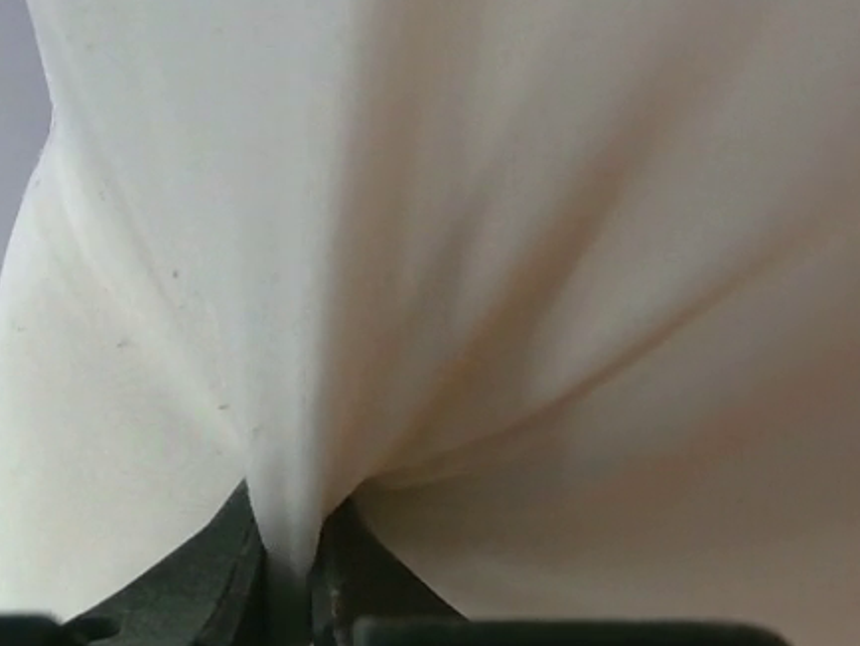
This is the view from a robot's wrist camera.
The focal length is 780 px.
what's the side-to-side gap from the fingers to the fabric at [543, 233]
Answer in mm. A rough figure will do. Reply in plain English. The left/right gap between the gripper fingers and the fabric measures 49 mm to the right.
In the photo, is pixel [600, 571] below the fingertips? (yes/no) Yes.
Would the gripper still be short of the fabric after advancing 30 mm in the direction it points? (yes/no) Yes
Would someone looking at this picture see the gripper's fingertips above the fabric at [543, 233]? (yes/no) No.
